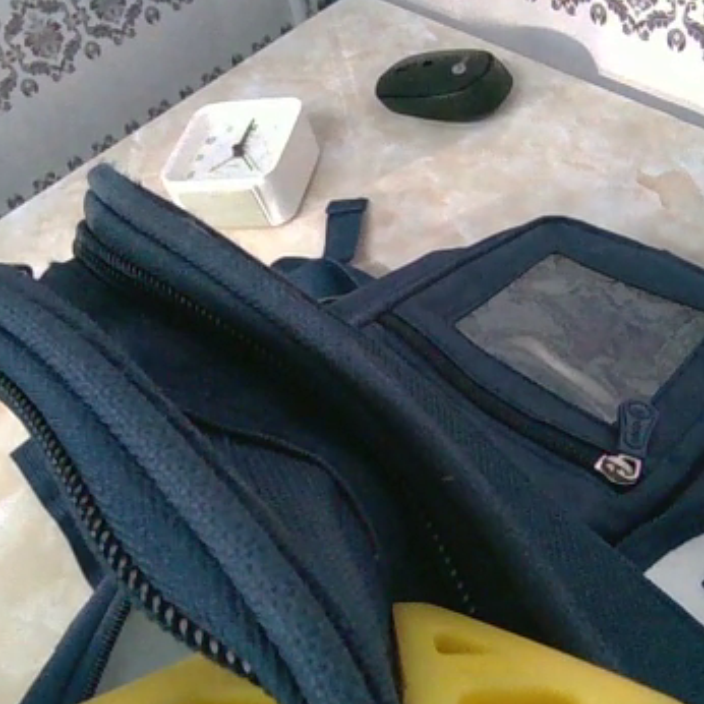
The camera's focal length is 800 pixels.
(1) Suppose the camera sits at the origin with axes x right, y down, z forward. Where, in millimeters, is the white square clock?
Solution: (-77, -112, 519)
(2) Estimate where the black mouse is relative to the camera in 3D, returning x, y, z in millimeters with axes x right, y down, z forward.
Solution: (62, -174, 541)
